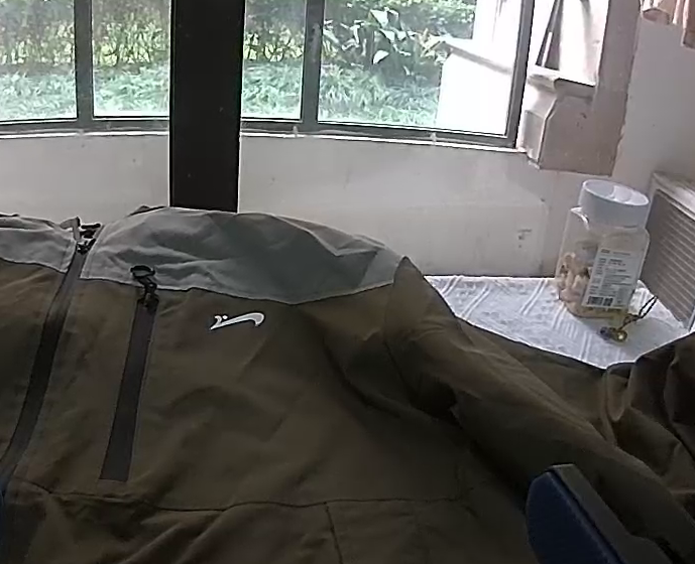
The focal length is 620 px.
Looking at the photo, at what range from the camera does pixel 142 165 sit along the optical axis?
180.4cm

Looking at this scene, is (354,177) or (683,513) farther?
(354,177)

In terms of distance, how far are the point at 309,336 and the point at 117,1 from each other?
1.653 meters

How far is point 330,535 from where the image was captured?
0.909 feet

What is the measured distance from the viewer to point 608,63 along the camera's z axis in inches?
71.44

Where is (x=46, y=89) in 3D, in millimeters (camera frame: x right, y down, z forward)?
(-925, -617, 1714)

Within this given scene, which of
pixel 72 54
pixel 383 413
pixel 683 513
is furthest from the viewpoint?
pixel 72 54

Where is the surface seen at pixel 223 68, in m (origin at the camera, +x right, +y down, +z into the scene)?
(-0.107, -0.192, 0.525)

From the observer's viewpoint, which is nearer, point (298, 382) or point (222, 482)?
point (222, 482)

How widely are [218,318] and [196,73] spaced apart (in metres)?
0.246

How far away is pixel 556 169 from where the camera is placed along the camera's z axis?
6.459 feet

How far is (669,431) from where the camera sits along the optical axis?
1.070 ft

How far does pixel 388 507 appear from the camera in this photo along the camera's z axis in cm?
29.6

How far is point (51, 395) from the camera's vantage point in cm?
31.9

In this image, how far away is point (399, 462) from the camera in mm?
326

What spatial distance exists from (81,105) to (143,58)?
0.820 ft

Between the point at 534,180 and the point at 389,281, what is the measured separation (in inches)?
69.02

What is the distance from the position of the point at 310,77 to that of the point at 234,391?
5.493 feet

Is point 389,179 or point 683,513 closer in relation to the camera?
point 683,513

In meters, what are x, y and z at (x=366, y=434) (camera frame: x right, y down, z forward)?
(0.012, 0.086, 0.345)

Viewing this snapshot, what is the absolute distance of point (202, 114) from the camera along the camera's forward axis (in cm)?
54.0

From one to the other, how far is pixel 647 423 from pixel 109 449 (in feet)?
0.995

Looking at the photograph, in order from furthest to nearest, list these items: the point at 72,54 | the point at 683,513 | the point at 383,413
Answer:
the point at 72,54, the point at 383,413, the point at 683,513
